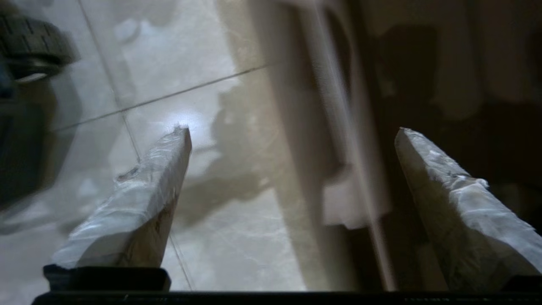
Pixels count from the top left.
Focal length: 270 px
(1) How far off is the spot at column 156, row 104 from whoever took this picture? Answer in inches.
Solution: 19.7 in.
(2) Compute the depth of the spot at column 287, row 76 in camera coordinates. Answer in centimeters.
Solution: 48.0 cm.
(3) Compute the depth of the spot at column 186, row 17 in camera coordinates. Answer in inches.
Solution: 18.5 in.
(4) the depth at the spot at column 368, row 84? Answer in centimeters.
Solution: 47.4 cm.
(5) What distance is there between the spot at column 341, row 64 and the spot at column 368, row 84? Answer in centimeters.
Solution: 5.9 cm.
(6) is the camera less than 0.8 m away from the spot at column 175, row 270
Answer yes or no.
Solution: Yes.
